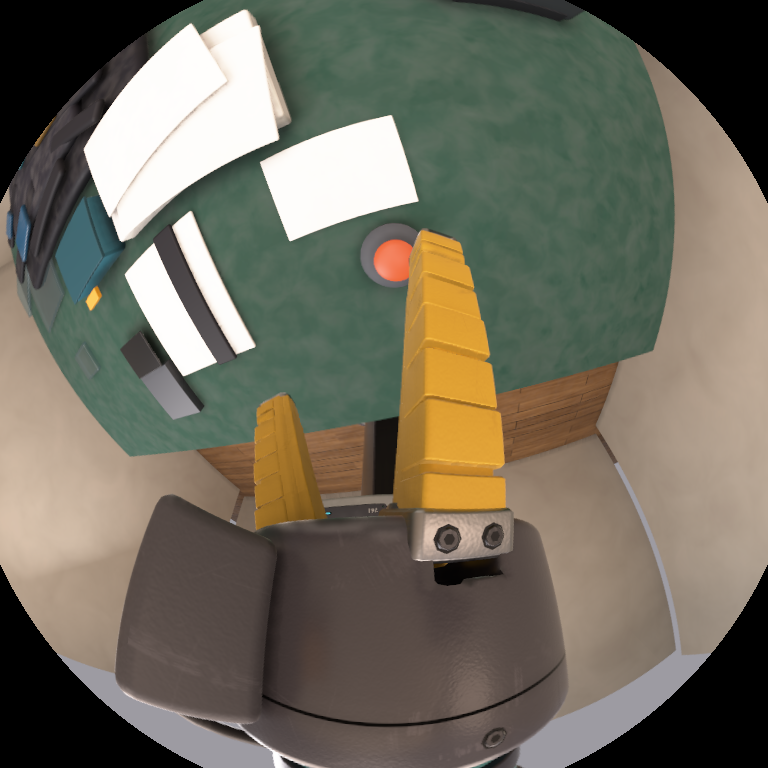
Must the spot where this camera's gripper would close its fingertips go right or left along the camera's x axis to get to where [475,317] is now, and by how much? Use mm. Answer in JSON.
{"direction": "right", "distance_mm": 22}

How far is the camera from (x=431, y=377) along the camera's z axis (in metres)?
0.049

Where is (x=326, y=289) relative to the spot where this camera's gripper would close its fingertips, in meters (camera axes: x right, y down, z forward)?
(-0.085, -0.132, 0.205)

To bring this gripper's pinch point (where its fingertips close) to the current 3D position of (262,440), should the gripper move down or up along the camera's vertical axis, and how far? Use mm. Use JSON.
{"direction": "down", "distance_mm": 33}

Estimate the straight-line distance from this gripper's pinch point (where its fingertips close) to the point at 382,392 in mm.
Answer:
327

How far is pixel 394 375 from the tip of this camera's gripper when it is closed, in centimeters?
30.4

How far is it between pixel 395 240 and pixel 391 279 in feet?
0.160

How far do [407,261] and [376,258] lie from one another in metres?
0.036

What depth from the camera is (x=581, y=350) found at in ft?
1.333

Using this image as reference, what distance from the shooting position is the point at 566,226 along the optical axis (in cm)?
26.8

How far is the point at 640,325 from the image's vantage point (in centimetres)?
35.7

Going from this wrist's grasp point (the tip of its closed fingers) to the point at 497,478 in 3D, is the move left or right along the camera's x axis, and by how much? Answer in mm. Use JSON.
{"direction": "right", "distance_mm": 19}

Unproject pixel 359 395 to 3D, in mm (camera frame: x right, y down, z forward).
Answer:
(-45, 21, 472)

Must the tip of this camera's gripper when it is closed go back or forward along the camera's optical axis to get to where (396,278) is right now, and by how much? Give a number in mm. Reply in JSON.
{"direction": "forward", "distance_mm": 149}

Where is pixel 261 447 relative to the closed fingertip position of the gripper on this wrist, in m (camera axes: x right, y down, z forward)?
(-0.061, 0.035, -0.031)

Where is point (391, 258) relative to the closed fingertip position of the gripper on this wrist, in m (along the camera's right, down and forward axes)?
(0.007, -0.141, 0.132)

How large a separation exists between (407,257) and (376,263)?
0.122ft

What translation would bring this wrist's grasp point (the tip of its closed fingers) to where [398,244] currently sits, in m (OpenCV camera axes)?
(0.015, -0.155, 0.122)

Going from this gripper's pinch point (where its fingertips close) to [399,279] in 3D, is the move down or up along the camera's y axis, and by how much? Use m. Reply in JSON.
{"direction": "up", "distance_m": 0.122}

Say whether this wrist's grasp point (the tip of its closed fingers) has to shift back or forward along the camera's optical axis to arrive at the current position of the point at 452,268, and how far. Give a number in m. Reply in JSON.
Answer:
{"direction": "back", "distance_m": 0.070}
